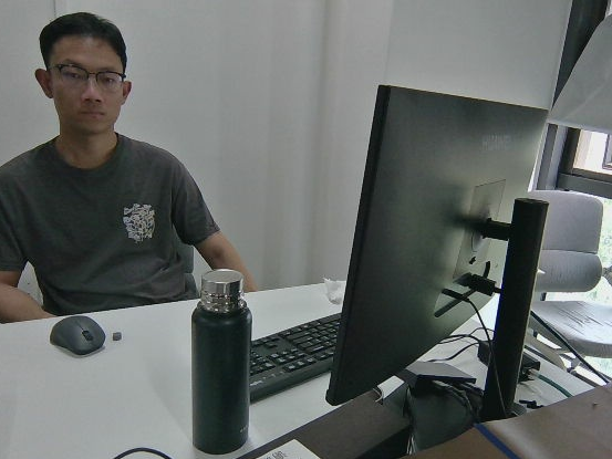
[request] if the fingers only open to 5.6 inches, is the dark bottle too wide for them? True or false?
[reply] false
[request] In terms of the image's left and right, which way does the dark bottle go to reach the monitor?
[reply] right
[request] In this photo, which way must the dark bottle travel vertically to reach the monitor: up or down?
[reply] up
